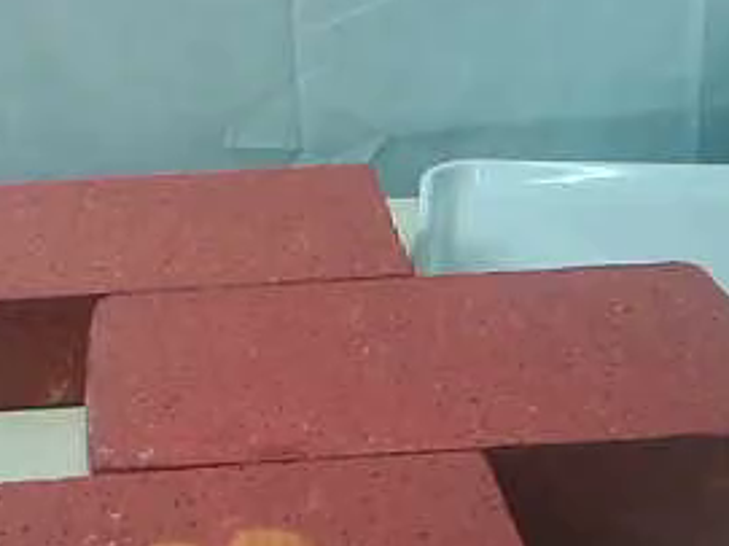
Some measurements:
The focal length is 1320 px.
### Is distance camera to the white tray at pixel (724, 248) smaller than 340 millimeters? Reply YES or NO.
NO

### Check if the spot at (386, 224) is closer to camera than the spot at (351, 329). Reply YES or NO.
NO

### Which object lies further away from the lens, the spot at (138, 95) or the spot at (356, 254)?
the spot at (138, 95)

